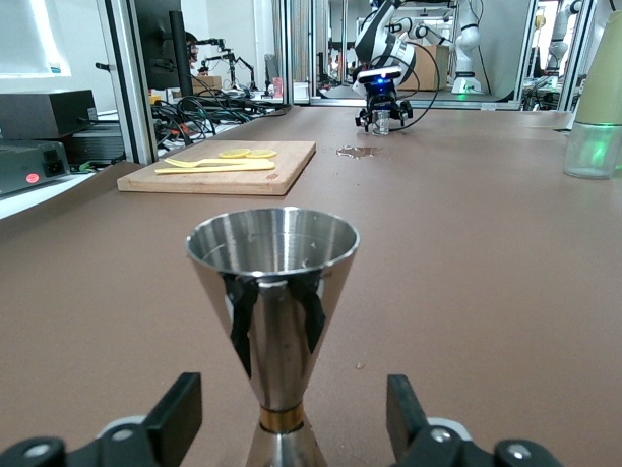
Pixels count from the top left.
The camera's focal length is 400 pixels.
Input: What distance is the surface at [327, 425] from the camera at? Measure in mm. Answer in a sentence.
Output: That's 186 millimetres.
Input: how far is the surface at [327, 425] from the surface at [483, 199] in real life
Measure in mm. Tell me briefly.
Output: approx 416 millimetres
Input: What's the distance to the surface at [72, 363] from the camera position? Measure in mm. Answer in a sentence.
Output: The camera is 227 millimetres from the surface at [72, 363].
